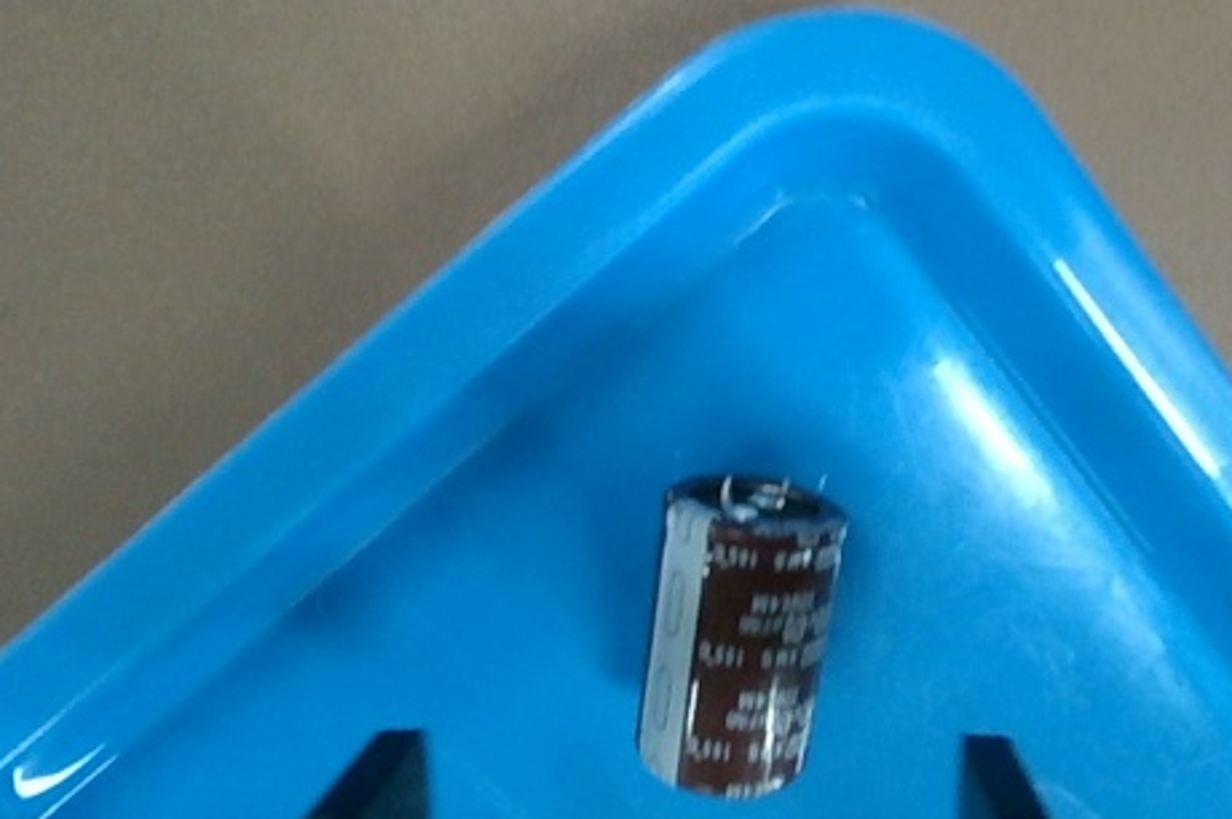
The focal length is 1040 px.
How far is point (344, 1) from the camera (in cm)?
16.7
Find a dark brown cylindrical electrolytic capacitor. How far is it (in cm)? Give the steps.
Location: (743, 635)
Edge pixels: (719, 795), (761, 477)
Span in the image = √((761 − 719)² + (795 − 477)²) = 321 px
Physical span ≈ 5.2 cm
Distance from the camera = focal length × physical span / span in the image = 1040 × 5.2 / 321 = 16.8 cm
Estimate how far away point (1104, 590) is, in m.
0.191
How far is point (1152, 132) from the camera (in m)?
0.177
